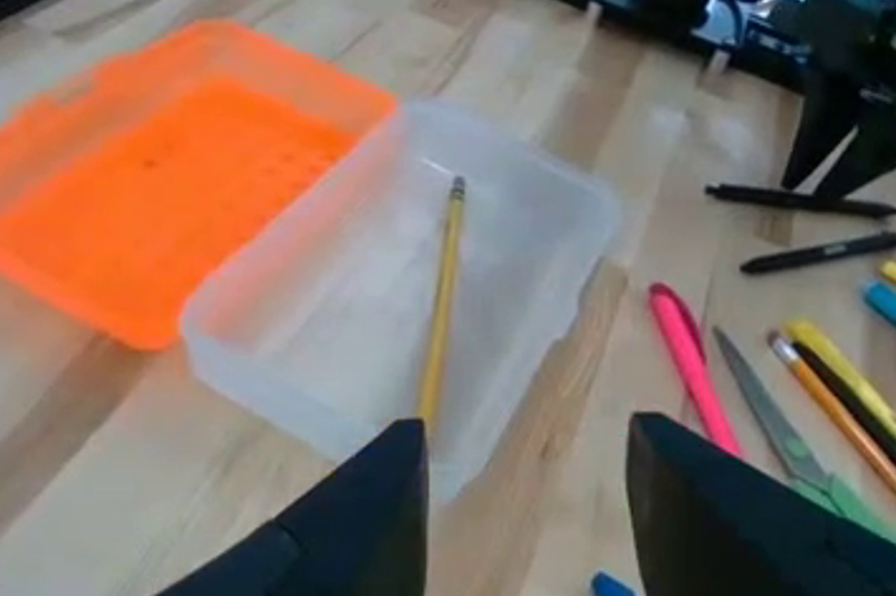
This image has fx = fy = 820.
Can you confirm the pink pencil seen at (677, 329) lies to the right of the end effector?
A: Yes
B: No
A
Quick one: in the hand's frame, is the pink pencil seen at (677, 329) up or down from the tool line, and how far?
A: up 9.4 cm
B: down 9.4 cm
B
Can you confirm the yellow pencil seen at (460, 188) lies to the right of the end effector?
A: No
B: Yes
A
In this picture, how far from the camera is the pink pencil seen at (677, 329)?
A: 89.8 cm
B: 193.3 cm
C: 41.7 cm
C
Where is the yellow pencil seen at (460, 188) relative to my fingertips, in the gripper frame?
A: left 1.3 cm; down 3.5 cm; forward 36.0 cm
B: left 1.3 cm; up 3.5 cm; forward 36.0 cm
A
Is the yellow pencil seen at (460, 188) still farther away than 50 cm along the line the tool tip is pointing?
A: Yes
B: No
B
